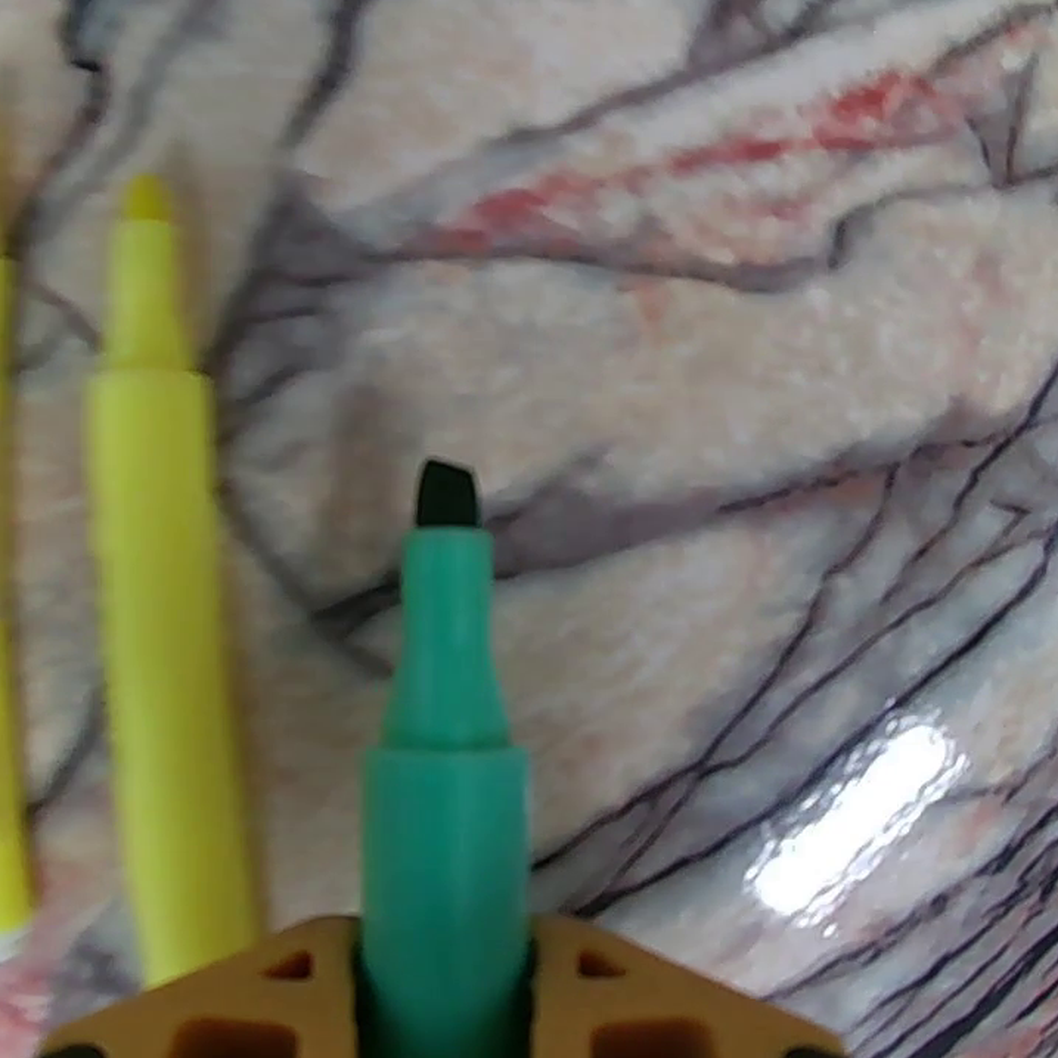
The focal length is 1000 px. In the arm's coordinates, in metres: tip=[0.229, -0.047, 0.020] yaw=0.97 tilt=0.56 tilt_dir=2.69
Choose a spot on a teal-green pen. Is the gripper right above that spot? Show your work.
Teal-green pen: at (443, 692)
Spot straight below the gripper: (471, 886)
Offset right in the image ≈ -0.001 m
Offset up in the image ≈ 0.023 m
Image right, in the arm's axes = (cos(yaw), sin(yaw)) = (cos(0.97), sin(0.97)) = (0.565, 0.825)
Image up, in the arm's axes = (-sin(yaw), cos(yaw)) = (-0.825, 0.565)
Move = offset right × image right + offset up × image up = -0.001 × (0.565, 0.825) + 0.023 × (-0.825, 0.565) = (-0.020, 0.012) m
New position = tip + move = (0.229, -0.047) + (-0.020, 0.012) = (0.209, -0.035) m
Distance to move = √((-0.020)² + 0.012²) = 0.023 m
Lined up (within 0.02 m)? 0.023 ≥ 0.02, so no
